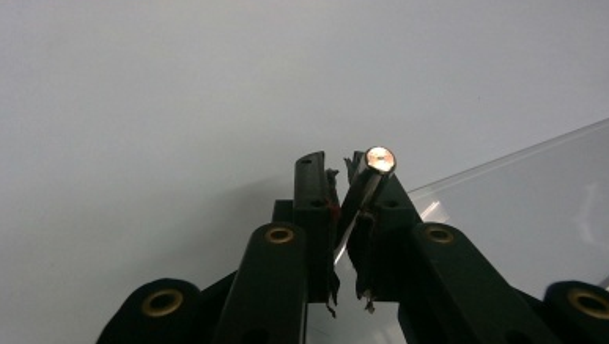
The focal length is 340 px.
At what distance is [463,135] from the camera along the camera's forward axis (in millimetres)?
164

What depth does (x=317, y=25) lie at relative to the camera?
0.193m

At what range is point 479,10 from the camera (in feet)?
0.754

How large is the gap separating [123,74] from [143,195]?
0.209 ft

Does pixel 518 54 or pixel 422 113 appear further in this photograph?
pixel 518 54

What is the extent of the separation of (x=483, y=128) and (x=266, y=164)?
4.35 inches

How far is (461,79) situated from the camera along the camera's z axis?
0.613ft

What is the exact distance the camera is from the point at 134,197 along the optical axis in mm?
123

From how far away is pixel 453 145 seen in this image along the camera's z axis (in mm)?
160

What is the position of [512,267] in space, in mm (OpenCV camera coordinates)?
(80, 37, 130)

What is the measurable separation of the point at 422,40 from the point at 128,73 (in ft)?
0.525

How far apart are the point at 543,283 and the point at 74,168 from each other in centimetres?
18.1

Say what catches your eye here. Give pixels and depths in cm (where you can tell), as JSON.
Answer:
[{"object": "clear plastic sheet", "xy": [542, 203]}, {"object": "round silver stud", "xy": [381, 159]}, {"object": "mat", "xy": [147, 101], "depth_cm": 14.7}]

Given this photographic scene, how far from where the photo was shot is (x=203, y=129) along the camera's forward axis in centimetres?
14.3

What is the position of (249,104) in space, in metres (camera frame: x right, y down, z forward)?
(-0.025, -0.031, 0.154)

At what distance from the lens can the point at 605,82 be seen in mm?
207

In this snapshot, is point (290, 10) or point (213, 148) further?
point (290, 10)

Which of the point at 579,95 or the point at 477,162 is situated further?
the point at 579,95
